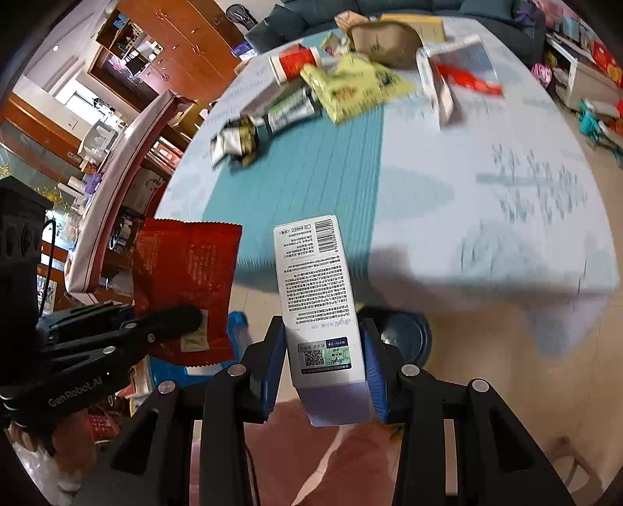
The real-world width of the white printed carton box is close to 0.032 meters.
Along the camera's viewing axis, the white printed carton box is 0.110 meters out.
